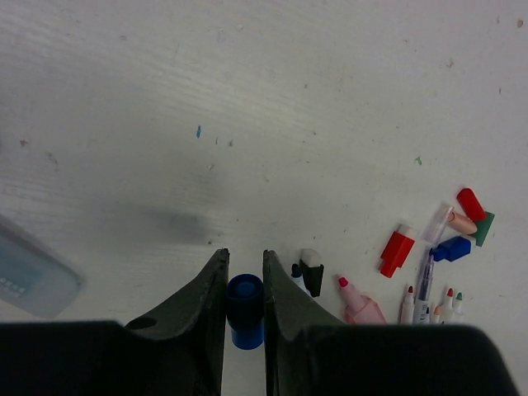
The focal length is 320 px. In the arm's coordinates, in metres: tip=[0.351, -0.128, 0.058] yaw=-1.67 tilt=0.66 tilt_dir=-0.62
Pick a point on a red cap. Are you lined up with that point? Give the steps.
Red cap: pixel (397, 251)
Spot straight below the gripper: (226, 222)
Offset right in the picture ≈ 0.125 m
Offset up in the picture ≈ -0.037 m
Picture right, in the arm's axes = (cos(yaw), sin(yaw)) = (cos(-1.67), sin(-1.67)) = (-0.099, -0.995)
Picture up, in the arm's axes = (-sin(yaw), cos(yaw)) = (0.995, -0.099)
Move = offset right × picture right + offset up × picture up = 0.125 × (-0.099, -0.995) + (-0.037) × (0.995, -0.099) = (-0.049, -0.121) m
New position = tip + move = (0.351, -0.128) + (-0.049, -0.121) = (0.302, -0.249) m
Length of the move = √((-0.049)² + (-0.121)²) = 0.131 m
Lined up (within 0.02 m)? 0.131 ≥ 0.02, so no
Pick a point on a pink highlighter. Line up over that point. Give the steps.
Pink highlighter: pixel (361, 311)
Spot straight below the gripper: (226, 222)
Offset right in the picture ≈ 0.098 m
Offset up in the picture ≈ -0.081 m
Picture right, in the arm's axes = (cos(yaw), sin(yaw)) = (cos(-1.67), sin(-1.67)) = (-0.099, -0.995)
Picture up, in the arm's axes = (-sin(yaw), cos(yaw)) = (0.995, -0.099)
Move = offset right × picture right + offset up × picture up = 0.098 × (-0.099, -0.995) + (-0.081) × (0.995, -0.099) = (-0.090, -0.089) m
New position = tip + move = (0.351, -0.128) + (-0.090, -0.089) = (0.261, -0.217) m
Length of the move = √((-0.090)² + (-0.089)²) = 0.127 m
Lined up before moving (within 0.02 m)? 0.127 ≥ 0.02, so no
